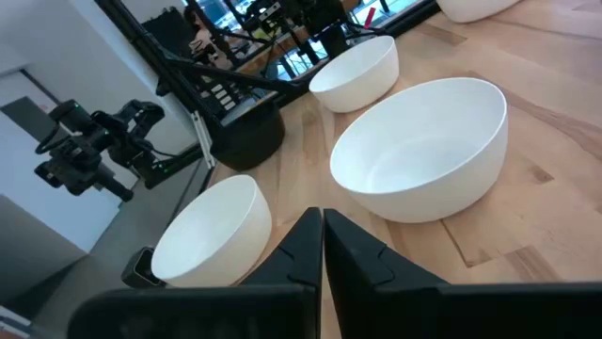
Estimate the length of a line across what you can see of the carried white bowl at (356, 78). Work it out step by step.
Actual size ≈ 13.8 cm
Edge pixels: (321, 101), (396, 51)
Size in the image = sqrt((396 - 321)^2 + (101 - 51)^2) = 90 px
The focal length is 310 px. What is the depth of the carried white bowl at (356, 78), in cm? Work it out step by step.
Depth = focal length * actual size / size in the image = 310 * 13.8 / 90 = 47.5 cm
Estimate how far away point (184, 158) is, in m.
0.838
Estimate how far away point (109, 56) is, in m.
3.677
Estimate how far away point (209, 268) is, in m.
0.310
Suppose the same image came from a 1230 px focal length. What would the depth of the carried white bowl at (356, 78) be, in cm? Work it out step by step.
Depth = focal length * actual size / size in the image = 1230 * 13.8 / 90 = 188.6 cm
